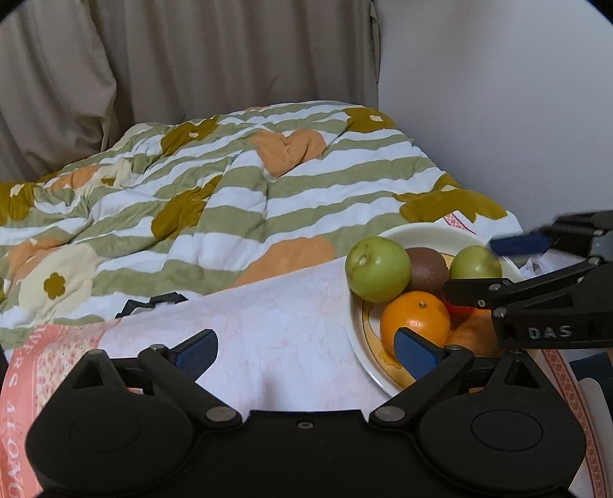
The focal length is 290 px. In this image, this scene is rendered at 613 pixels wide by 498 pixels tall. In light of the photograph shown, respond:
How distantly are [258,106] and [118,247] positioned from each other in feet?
3.01

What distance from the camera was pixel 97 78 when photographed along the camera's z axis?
0.67 metres

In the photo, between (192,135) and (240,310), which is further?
(192,135)

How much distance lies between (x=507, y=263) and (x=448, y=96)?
760 millimetres

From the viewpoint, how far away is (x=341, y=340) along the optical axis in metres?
0.24

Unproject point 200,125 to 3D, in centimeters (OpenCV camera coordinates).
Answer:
(-40.5, -54.8, 96.1)

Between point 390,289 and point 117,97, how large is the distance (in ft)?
4.12

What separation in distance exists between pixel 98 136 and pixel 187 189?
699 millimetres

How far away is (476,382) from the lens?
0.276ft

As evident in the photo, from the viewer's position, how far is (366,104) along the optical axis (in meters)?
1.15

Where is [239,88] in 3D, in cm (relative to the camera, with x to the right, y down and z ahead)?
(-28.7, -77.3, 104.3)

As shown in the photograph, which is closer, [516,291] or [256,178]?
[516,291]

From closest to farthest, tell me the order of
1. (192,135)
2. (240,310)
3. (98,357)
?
(98,357), (240,310), (192,135)

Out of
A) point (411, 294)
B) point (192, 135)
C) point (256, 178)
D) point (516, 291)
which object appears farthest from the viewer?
point (192, 135)

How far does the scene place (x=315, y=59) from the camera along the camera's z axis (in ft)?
3.41

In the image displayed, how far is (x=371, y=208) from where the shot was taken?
548 mm

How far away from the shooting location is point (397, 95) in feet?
3.17

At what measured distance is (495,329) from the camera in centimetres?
11.6

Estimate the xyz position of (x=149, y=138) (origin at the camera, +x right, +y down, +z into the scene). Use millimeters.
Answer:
(-572, -474, 861)

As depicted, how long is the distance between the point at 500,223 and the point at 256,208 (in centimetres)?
50.4

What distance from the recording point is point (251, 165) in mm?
660

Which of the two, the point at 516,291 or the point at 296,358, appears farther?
the point at 296,358

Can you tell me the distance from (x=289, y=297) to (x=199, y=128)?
3.151 ft
